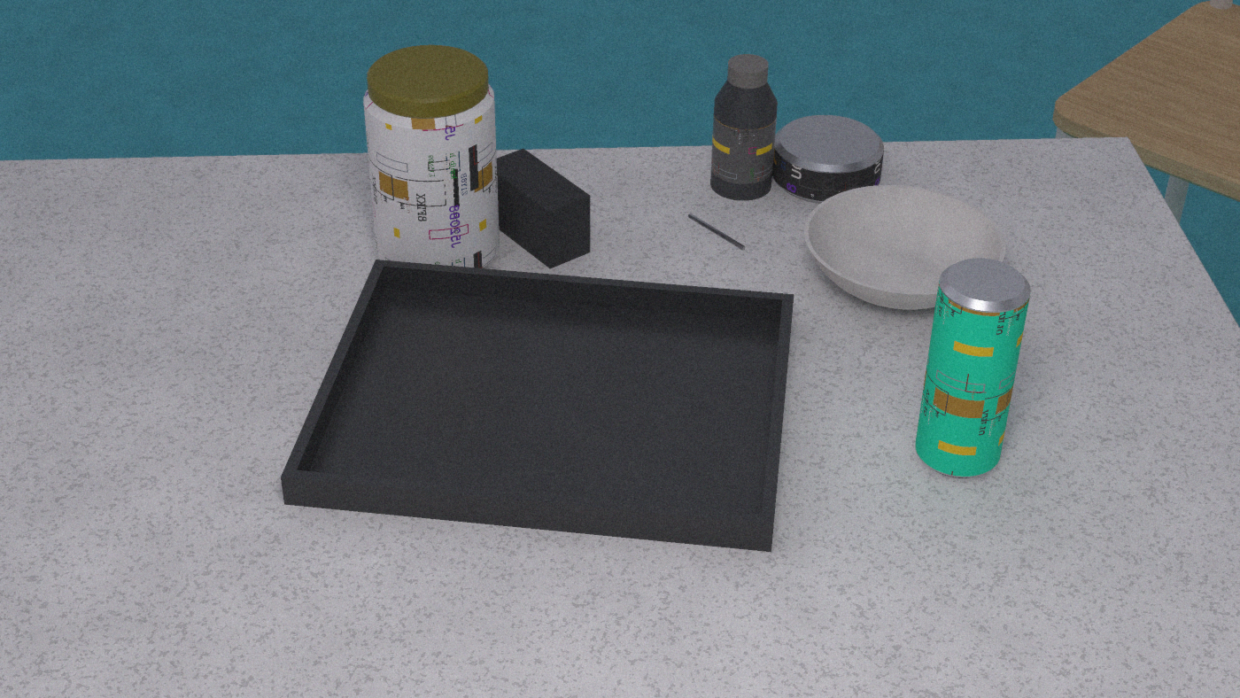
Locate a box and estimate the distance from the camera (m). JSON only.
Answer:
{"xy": [542, 209], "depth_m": 1.241}

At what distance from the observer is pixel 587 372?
116.2cm

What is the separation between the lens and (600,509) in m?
1.027

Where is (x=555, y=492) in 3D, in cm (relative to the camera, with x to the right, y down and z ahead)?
(-3.9, 8.8, 106.5)

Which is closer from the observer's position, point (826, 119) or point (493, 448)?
point (493, 448)

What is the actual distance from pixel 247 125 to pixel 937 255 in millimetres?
1902

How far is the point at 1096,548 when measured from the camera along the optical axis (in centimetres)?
103.5

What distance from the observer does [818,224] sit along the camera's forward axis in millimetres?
1264

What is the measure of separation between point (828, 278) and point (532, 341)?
0.740 feet

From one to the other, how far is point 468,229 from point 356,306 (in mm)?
99

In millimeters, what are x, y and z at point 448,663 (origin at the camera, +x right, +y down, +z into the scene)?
(-94, 172, 956)

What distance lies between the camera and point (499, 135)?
2925mm

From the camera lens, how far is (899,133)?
2947 millimetres

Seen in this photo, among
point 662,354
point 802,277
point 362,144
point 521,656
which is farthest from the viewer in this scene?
point 362,144

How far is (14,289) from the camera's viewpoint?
1237 millimetres

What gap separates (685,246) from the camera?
1290 millimetres

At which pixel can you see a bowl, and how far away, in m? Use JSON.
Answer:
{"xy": [897, 242], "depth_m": 1.288}

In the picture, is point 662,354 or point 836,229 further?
point 836,229

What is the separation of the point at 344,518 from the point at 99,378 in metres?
0.224
